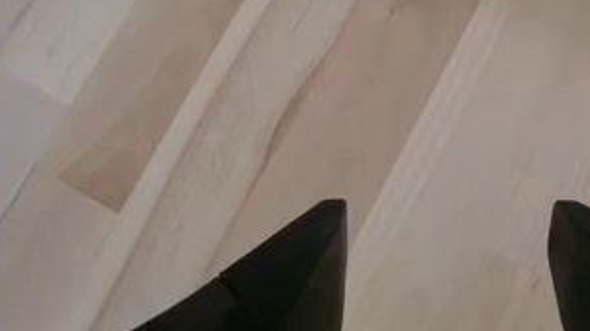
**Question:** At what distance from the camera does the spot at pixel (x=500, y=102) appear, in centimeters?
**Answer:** 24.1 centimeters

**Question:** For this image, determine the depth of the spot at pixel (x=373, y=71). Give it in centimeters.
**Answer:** 25.7 centimeters

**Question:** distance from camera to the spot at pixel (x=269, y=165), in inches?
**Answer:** 10.2 inches

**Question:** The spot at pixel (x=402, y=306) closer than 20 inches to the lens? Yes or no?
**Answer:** yes

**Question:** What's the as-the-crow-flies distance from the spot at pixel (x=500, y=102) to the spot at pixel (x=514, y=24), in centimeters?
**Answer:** 3.4 centimeters

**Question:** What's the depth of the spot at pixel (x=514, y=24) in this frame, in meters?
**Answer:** 0.246 meters

